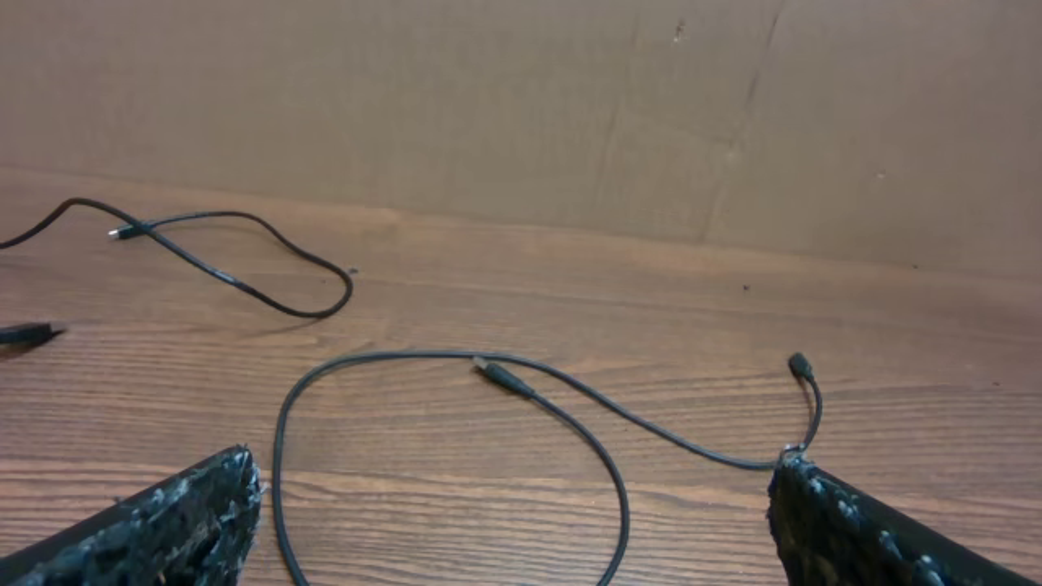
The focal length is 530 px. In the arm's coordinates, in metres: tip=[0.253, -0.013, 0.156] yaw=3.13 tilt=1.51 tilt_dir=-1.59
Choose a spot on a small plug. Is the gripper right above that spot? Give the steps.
Small plug: pixel (500, 376)
Going straight down, the gripper lands: below the image
Offset right in the image ≈ 0.009 m
Offset up in the image ≈ 0.226 m
Image right, in the arm's axes = (cos(yaw), sin(yaw)) = (cos(3.13), sin(3.13)) = (-1.000, 0.012)
Image up, in the arm's axes = (-sin(yaw), cos(yaw)) = (-0.012, -1.000)
Move = offset right · image right + offset up · image up = 0.009 · (-1.000, 0.012) + 0.226 · (-0.012, -1.000) = (-0.012, -0.226) m
Goal = tip + move = (0.253, -0.013) + (-0.012, -0.226) = (0.241, -0.239) m
Distance to move = √((-0.012)² + (-0.226)²) = 0.226 m
Lined up (within 0.02 m)? 0.226 ≥ 0.02, so no
